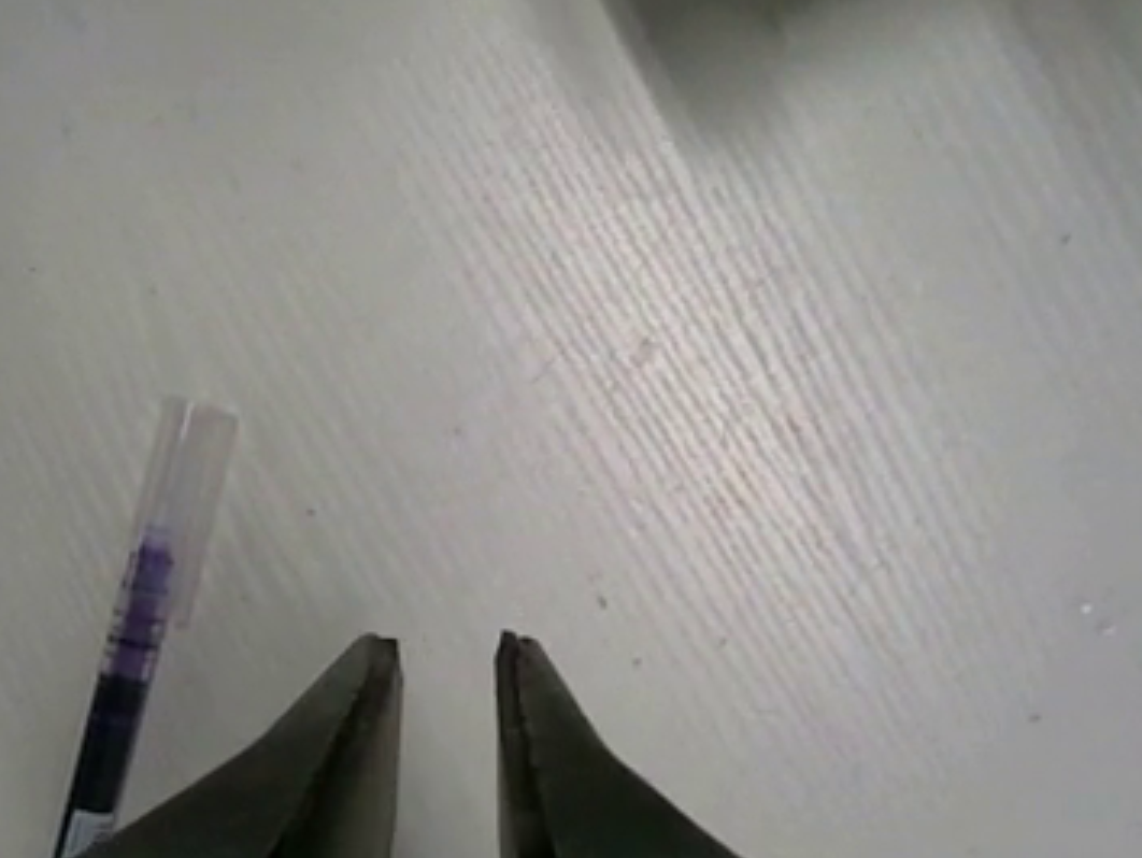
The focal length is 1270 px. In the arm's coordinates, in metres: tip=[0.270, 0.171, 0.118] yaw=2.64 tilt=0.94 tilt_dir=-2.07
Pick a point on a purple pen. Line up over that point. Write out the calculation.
Purple pen: at (140, 614)
Where the gripper would land: (467, 641)
Error right in the picture ≈ -0.066 m
Error up in the picture ≈ 0.005 m
Picture right, in the arm's axes = (cos(yaw), sin(yaw)) = (cos(2.64), sin(2.64)) = (-0.877, 0.481)
Picture up, in the arm's axes = (-sin(yaw), cos(yaw)) = (-0.481, -0.877)
Move = error right × picture right + error up × picture up = -0.066 × (-0.877, 0.481) + 0.005 × (-0.481, -0.877) = (0.055, -0.036) m
Goal = tip + move = (0.270, 0.171) + (0.055, -0.036) = (0.325, 0.135) m
Distance to move = √(0.055² + (-0.036)²) = 0.066 m
Lined up to begin with (within 0.02 m)? 0.066 ≥ 0.02, so no
